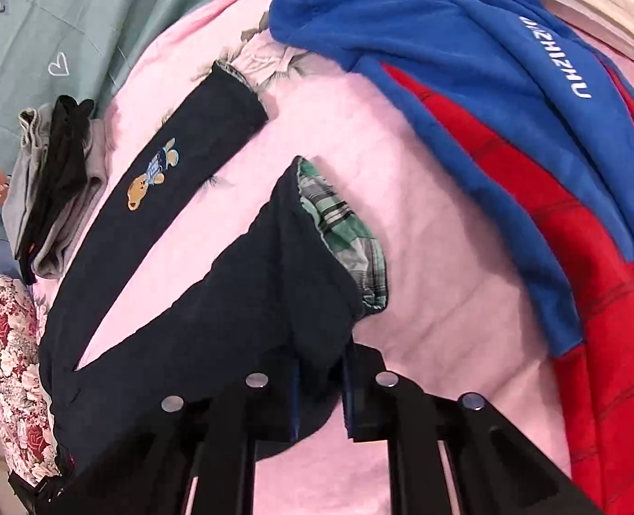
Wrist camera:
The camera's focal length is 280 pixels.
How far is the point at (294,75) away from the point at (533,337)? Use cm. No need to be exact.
23 cm.
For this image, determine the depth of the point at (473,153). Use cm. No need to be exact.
11 cm.
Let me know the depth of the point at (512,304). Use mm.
93 mm.
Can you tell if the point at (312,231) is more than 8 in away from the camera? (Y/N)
N.
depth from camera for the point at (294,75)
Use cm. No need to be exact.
19 cm.
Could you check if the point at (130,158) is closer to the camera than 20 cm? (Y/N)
N.
